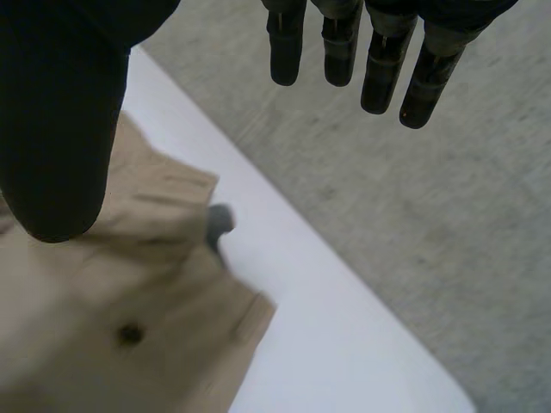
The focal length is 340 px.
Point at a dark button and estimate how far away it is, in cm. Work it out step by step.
Location: (130, 333)
Edges: (130, 323), (130, 345)
Size in the image = 345 - 323 = 22 px
Actual size: about 1.6 cm
Depth = focal length * actual size / size in the image = 340 * 1.6 / 22 = 24.7 cm
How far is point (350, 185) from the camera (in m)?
0.620
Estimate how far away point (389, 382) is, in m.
0.448
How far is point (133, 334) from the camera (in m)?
0.256
